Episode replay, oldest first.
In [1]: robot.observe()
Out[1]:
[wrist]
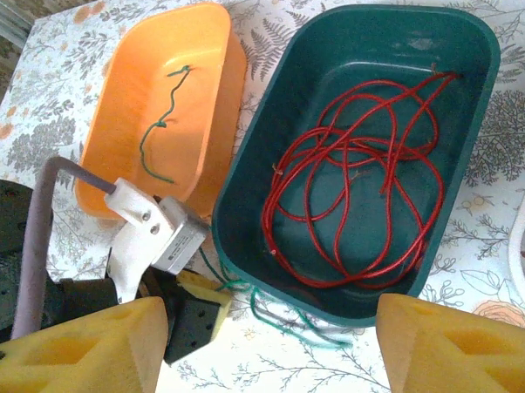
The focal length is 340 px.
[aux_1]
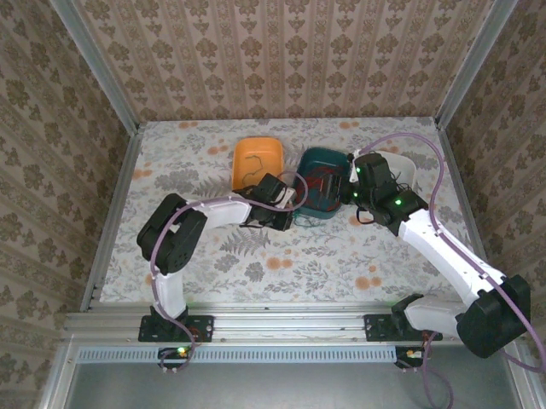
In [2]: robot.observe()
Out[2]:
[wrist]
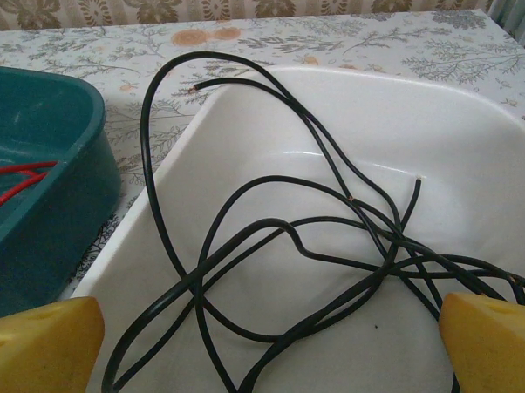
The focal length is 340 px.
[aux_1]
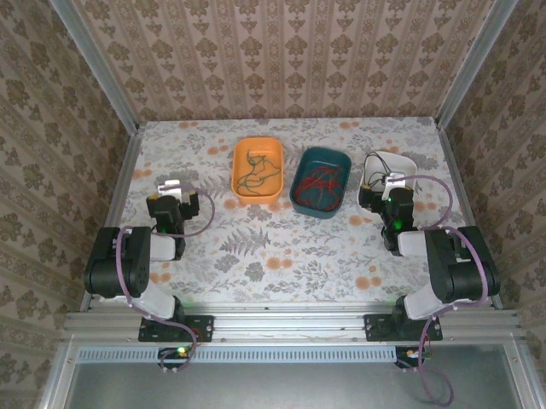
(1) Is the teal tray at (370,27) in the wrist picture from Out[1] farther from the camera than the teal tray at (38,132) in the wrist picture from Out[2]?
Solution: Yep
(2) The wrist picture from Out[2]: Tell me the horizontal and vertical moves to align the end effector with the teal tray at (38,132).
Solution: 15.7 centimeters to the left, then 0.5 centimeters up
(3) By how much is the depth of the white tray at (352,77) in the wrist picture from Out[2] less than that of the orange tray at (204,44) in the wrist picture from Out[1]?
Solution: 22.1 centimeters
